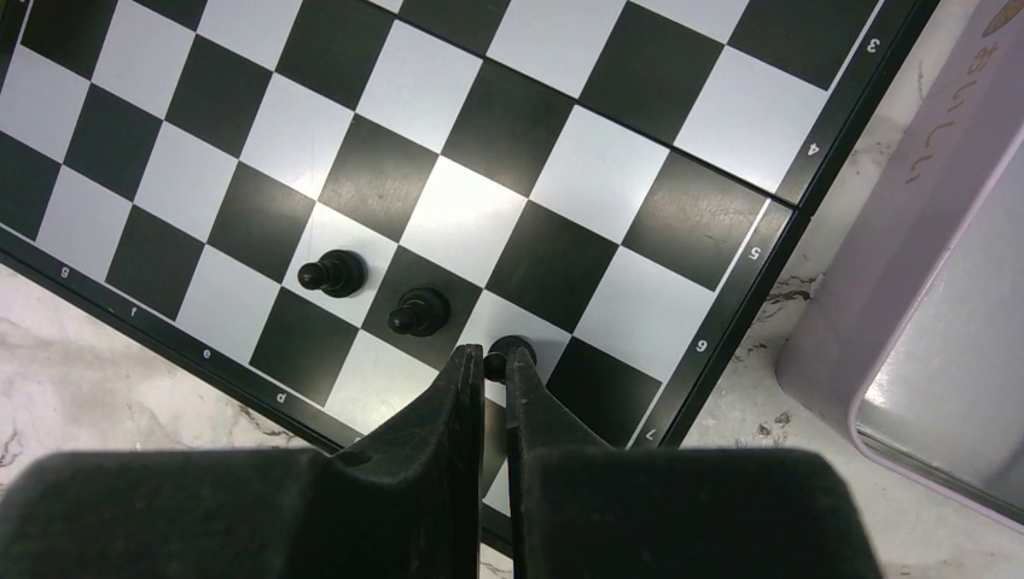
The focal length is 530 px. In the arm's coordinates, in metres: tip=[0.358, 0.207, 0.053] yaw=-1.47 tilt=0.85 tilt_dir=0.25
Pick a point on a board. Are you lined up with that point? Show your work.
Board: pixel (563, 157)
Where the gripper would land if it went straight down: (508, 349)
Error right in the picture ~ 0.018 m
Error up in the picture ~ 0.059 m
Picture right, in the arm's axes = (cos(yaw), sin(yaw)) = (cos(-1.47), sin(-1.47)) = (0.101, -0.995)
Picture up, in the arm's axes = (-sin(yaw), cos(yaw)) = (0.995, 0.101)
Move = error right * picture right + error up * picture up = 0.018 * (0.101, -0.995) + 0.059 * (0.995, 0.101) = (0.061, -0.012) m
Goal = tip + move = (0.358, 0.207) + (0.061, -0.012) = (0.419, 0.195) m
Distance to move = sqrt(0.061**2 + (-0.012)**2) = 0.062 m
Lined up (within 0.02 m)? 0.062 >= 0.02, so no
